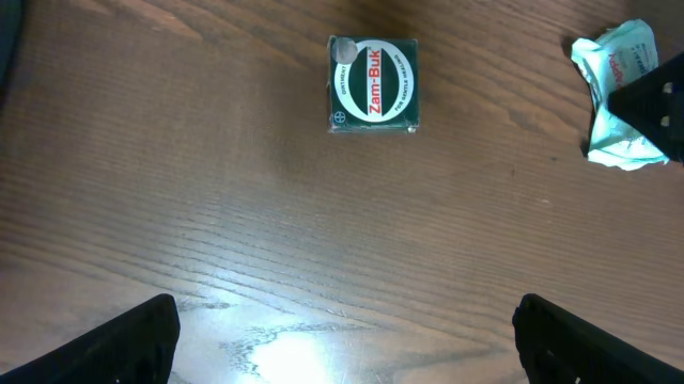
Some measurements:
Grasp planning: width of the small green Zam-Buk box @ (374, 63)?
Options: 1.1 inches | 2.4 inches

2.4 inches

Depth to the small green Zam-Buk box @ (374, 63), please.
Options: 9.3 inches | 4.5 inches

9.3 inches

